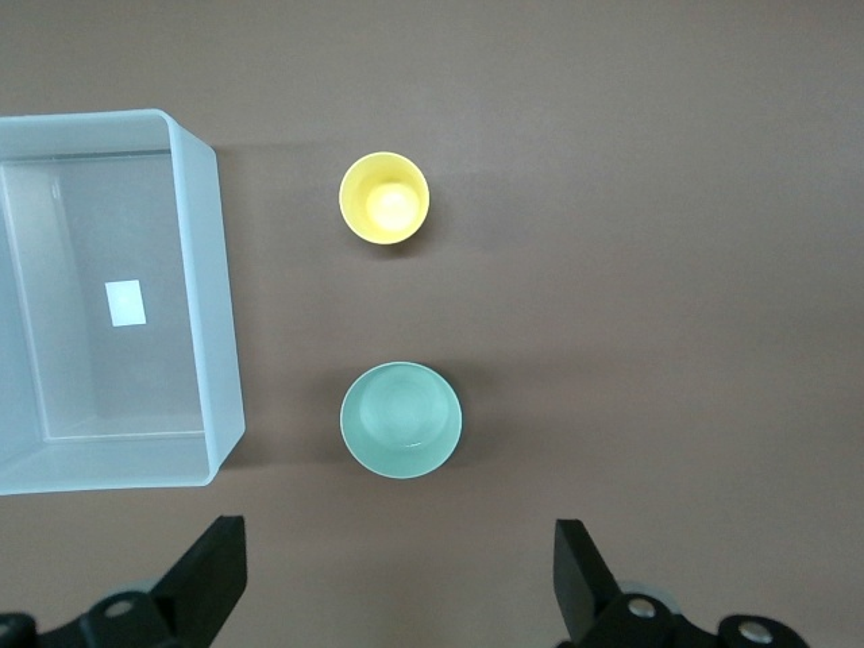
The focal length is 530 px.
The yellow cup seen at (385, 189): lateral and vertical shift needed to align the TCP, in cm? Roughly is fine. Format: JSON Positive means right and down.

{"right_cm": -4, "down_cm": -17}

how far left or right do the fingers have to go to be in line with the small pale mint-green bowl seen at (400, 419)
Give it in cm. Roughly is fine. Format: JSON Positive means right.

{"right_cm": -3}

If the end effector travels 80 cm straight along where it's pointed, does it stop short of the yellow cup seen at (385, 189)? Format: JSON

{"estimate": false}

